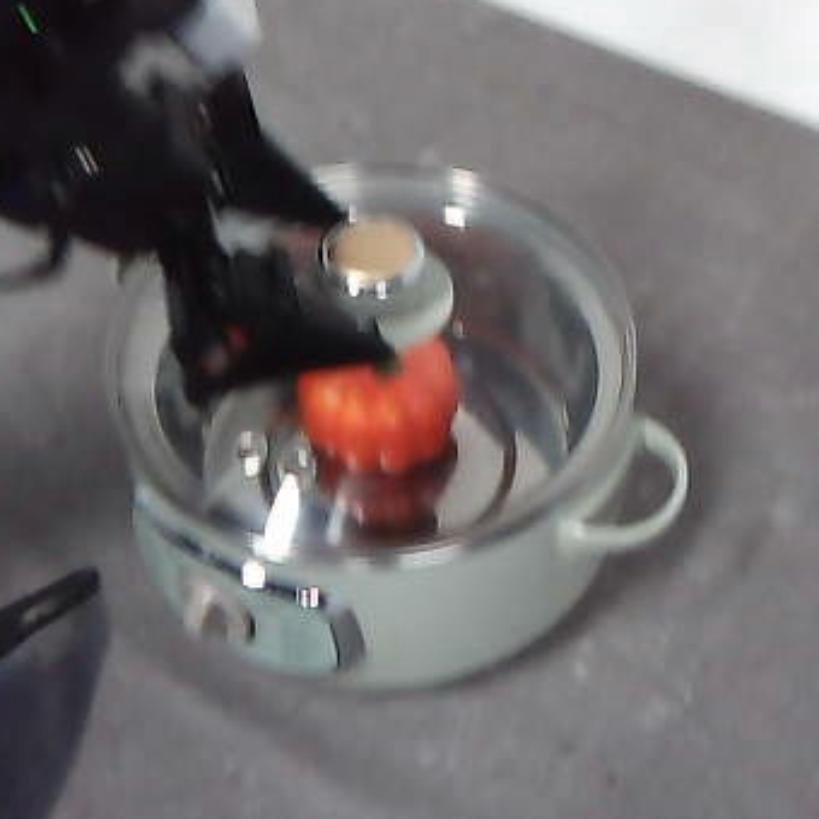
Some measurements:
Measured at the fingertips, my distance to the pumpkin at column 376, row 408 is 40 cm.
